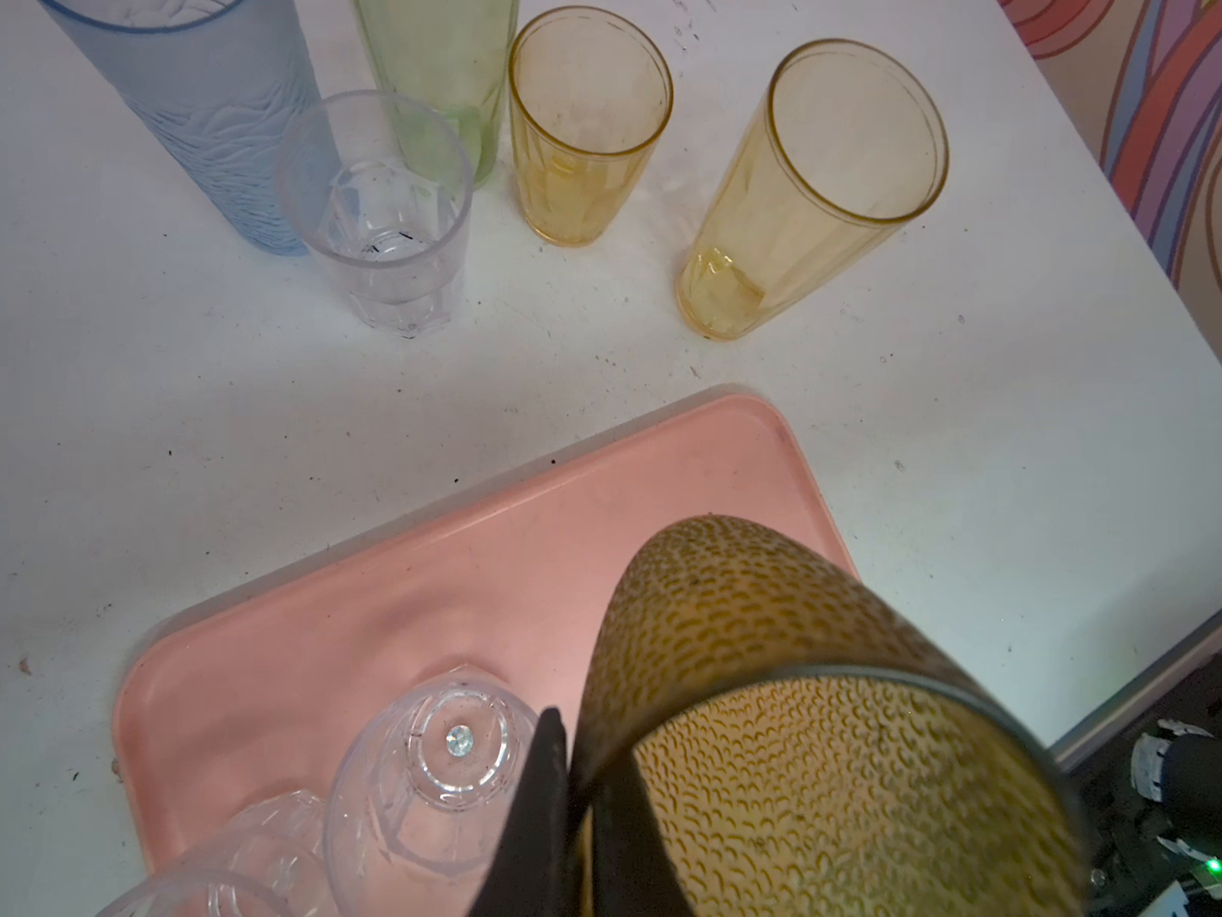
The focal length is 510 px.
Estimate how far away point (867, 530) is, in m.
0.330
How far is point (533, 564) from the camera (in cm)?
28.8
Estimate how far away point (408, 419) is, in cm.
29.6
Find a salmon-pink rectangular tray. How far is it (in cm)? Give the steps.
Position in the image: (247, 698)
Edges: (126, 788), (817, 490)
Apparent span = sqrt((817 - 126)**2 + (788 - 490)**2) = 753 px
Actual span ~ 38.5 cm
Depth = focal length * actual span / apparent span = 510 * 38.5 / 753 = 26.1 cm
